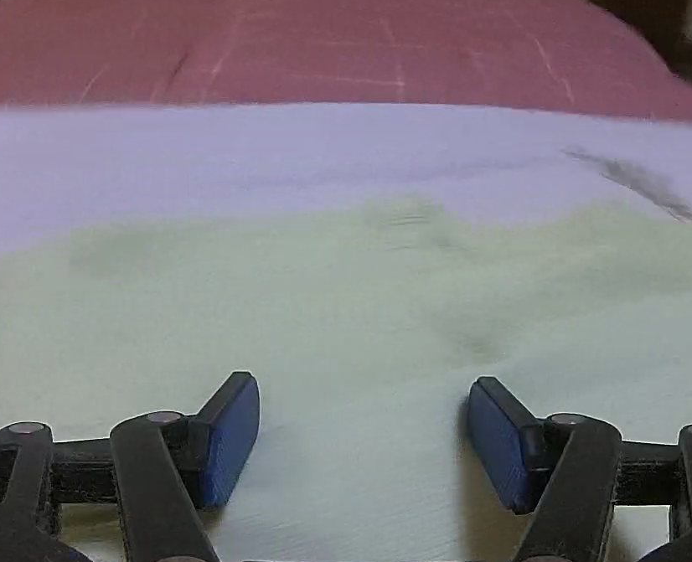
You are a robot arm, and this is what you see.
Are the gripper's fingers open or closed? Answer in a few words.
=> They are open.
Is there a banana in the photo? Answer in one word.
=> No
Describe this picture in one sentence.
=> Two black gripper fingers with blue pads are held over a pale surface with greenish and lilac areas, with a reddish-pink area behind it.
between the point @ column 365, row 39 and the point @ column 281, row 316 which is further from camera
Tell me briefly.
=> Probably the point @ column 365, row 39.
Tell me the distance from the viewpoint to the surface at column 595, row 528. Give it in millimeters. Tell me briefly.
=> 70 mm or so.
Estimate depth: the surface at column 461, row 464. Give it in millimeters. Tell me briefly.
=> 134 mm, roughly.
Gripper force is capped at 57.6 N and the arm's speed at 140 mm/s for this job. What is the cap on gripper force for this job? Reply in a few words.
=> 57.6 N
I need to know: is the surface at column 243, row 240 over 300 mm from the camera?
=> No.
